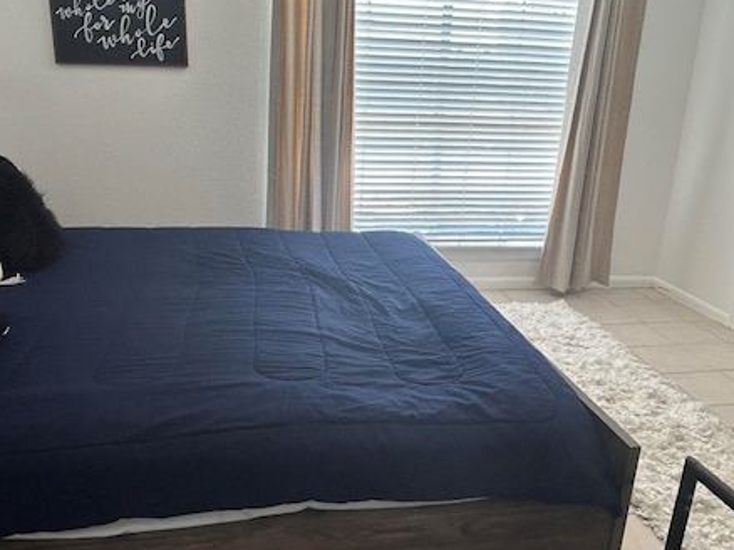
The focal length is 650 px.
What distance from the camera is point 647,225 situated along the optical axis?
4238 millimetres

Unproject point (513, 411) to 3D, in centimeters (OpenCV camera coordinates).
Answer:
(35, 33, 156)

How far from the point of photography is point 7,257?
219 cm

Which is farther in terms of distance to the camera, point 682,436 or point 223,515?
point 682,436

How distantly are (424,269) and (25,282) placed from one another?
141 centimetres

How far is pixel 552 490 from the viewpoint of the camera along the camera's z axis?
1.54m

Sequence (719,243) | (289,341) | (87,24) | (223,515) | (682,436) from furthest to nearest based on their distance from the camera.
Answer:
(719,243) → (87,24) → (682,436) → (289,341) → (223,515)

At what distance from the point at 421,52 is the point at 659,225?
6.40ft

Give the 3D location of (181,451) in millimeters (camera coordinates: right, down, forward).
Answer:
(-396, 378, 1381)

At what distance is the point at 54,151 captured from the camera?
11.0 feet

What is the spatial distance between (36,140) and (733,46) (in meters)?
3.84

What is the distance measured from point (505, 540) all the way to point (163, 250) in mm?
1702

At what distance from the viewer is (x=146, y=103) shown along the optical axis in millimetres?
3361

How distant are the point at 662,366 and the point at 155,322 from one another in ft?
8.03

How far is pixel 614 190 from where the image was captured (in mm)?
3947

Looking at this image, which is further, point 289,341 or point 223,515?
point 289,341

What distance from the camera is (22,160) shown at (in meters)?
3.33

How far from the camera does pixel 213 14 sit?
3.30 meters

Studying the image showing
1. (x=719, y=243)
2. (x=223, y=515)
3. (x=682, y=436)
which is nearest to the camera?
(x=223, y=515)

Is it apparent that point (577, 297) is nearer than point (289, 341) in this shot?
No

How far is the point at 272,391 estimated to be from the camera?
1532 millimetres

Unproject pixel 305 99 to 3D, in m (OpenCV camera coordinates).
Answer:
(-0.32, -0.91, 3.36)

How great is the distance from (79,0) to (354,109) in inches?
57.1
